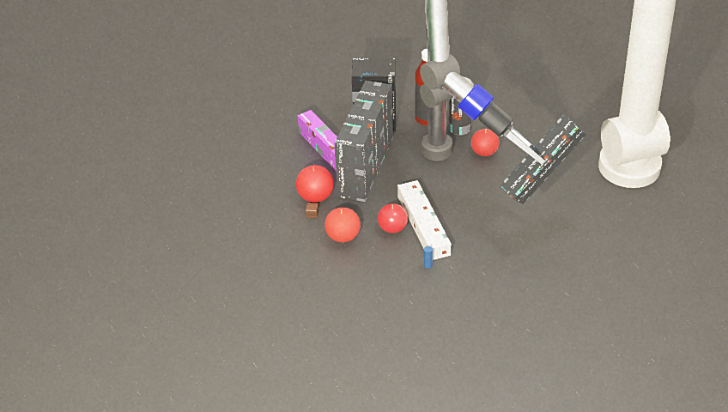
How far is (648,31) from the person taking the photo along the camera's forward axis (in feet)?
6.73

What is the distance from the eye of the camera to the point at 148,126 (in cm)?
248.9

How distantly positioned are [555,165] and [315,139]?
1.941 feet

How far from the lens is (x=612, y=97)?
2.51 m

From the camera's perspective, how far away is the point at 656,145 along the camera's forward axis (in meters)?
2.23

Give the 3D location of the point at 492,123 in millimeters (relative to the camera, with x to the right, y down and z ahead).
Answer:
(246, -159, 2013)

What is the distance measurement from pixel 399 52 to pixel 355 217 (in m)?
0.66

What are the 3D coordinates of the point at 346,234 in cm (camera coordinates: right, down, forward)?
(-3.6, 5.9, 215.3)

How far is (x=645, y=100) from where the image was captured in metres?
2.16

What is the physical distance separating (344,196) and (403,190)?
0.435 ft

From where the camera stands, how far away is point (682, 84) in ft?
8.32

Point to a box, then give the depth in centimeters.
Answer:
[551,156], 202.2 centimeters

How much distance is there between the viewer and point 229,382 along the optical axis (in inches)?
76.54

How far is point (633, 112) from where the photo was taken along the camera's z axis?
2180 mm

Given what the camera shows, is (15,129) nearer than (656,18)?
No

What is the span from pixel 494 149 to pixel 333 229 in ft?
1.44

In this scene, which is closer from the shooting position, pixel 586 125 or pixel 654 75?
pixel 654 75

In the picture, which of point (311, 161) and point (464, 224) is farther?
point (311, 161)
